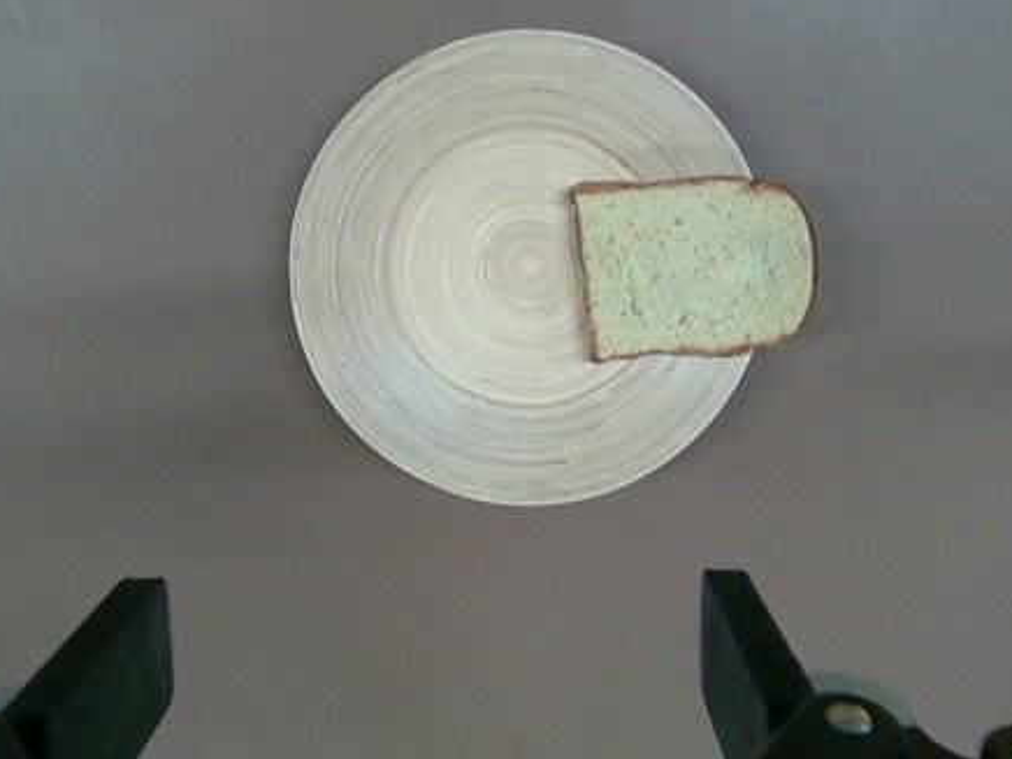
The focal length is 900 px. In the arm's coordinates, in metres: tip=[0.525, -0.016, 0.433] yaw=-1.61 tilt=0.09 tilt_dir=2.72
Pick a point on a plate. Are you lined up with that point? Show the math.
Plate: pixel (435, 288)
Where the gripper would land: (504, 232)
Gap right in the picture ≈ -0.046 m
Gap up in the picture ≈ -0.037 m
Picture right, in the arm's axes = (cos(yaw), sin(yaw)) = (cos(-1.61), sin(-1.61)) = (-0.039, -0.999)
Picture up, in the arm's axes = (-sin(yaw), cos(yaw)) = (0.999, -0.039)
Move = gap right * picture right + gap up * picture up = -0.046 * (-0.039, -0.999) + (-0.037) * (0.999, -0.039) = (-0.035, 0.047) m
New position = tip + move = (0.525, -0.016) + (-0.035, 0.047) = (0.490, 0.031) m
Length of the move = sqrt((-0.035)^2 + 0.047^2) = 0.059 m
Lined up (within 0.02 m)? 0.059 >= 0.02, so no
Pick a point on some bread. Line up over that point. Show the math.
Bread: pixel (699, 265)
Where the gripper would land: (504, 232)
Gap right in the picture ≈ 0.120 m
Gap up in the picture ≈ -0.016 m
Picture right, in the arm's axes = (cos(yaw), sin(yaw)) = (cos(-1.61), sin(-1.61)) = (-0.039, -0.999)
Picture up, in the arm's axes = (-sin(yaw), cos(yaw)) = (0.999, -0.039)
Move = gap right * picture right + gap up * picture up = 0.120 * (-0.039, -0.999) + (-0.016) * (0.999, -0.039) = (-0.021, -0.119) m
New position = tip + move = (0.525, -0.016) + (-0.021, -0.119) = (0.504, -0.135) m
Length of the move = sqrt((-0.021)^2 + (-0.119)^2) = 0.121 m
Lined up to begin with (within 0.02 m)? 0.121 >= 0.02, so no
